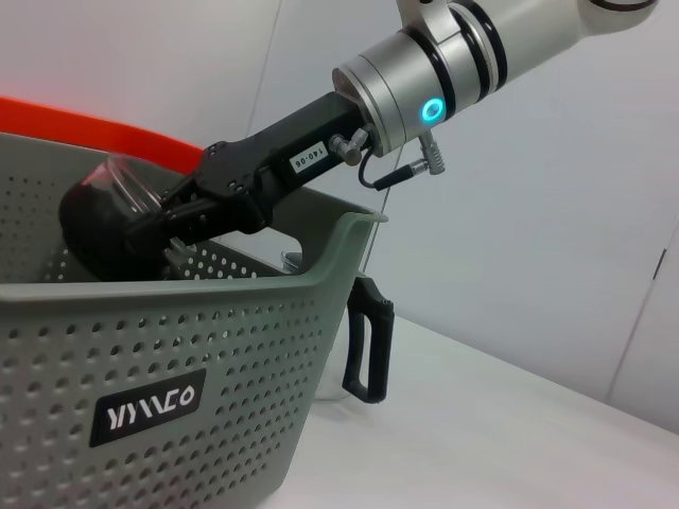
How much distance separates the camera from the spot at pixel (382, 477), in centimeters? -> 48.7 cm
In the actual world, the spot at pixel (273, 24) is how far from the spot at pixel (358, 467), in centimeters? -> 42.2 cm
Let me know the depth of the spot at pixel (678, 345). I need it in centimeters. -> 84.4 cm
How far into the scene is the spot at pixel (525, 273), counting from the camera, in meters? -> 0.916 m
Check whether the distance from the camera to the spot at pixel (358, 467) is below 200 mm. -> no
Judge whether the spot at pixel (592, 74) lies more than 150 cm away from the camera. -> no
